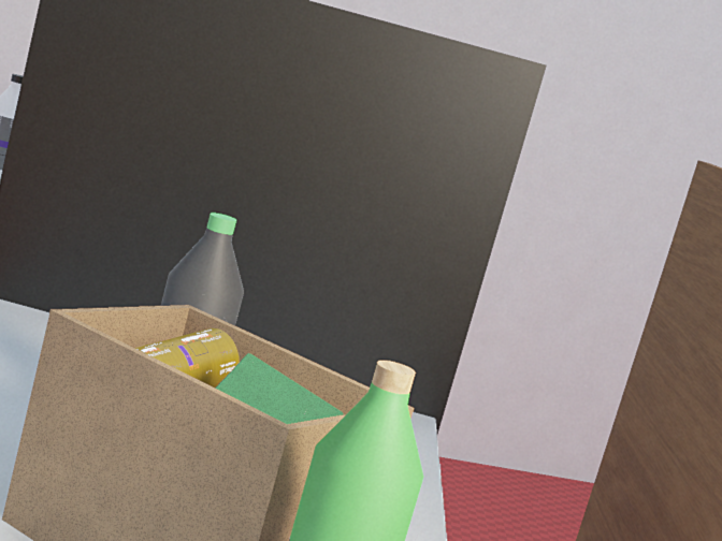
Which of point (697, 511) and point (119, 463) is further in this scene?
point (697, 511)

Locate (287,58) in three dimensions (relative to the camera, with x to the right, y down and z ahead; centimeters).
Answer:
(-11.2, -32.1, 194.6)

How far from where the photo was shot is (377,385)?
3.220ft

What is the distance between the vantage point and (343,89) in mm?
1951

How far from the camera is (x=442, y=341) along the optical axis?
2.02 m

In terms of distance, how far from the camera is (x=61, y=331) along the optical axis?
1216mm

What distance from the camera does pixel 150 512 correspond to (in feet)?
3.78

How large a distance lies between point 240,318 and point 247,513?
0.94 m

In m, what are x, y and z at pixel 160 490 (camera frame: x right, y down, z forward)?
(-0.179, 0.196, 1.146)

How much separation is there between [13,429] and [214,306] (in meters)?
0.30

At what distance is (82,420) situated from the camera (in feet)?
3.94

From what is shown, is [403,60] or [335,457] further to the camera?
[403,60]

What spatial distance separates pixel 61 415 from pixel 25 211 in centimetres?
85.1

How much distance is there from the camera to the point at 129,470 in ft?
3.83

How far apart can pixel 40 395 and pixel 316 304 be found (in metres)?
0.82

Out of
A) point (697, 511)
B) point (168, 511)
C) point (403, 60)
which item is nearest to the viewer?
point (168, 511)

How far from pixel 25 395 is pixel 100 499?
0.48 metres

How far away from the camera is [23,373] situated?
5.610 ft

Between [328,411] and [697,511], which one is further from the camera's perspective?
[697,511]

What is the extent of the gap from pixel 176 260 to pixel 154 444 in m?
0.88

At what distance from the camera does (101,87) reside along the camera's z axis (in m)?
1.96

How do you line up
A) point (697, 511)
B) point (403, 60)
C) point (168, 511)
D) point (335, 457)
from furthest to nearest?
point (403, 60) → point (697, 511) → point (168, 511) → point (335, 457)

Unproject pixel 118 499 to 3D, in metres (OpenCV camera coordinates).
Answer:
(-0.222, 0.210, 1.175)
